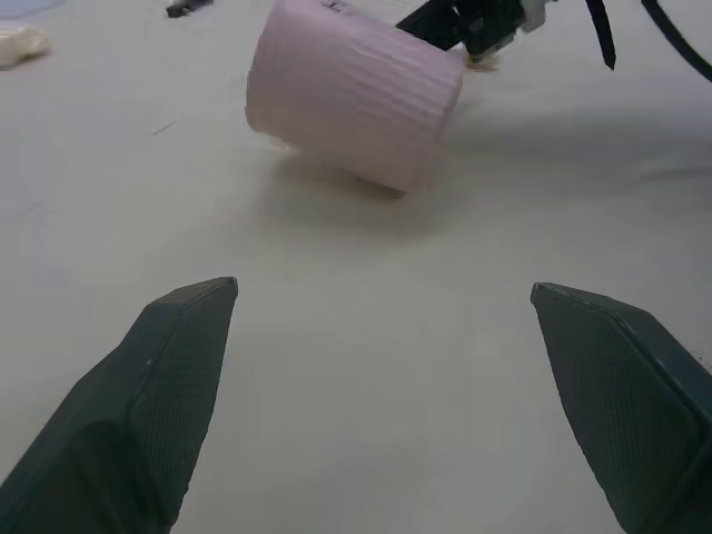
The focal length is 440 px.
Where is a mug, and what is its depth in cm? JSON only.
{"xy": [350, 96], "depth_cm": 21.0}
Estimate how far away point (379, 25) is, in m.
0.216
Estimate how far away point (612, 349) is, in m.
0.072
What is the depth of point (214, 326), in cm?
8.7
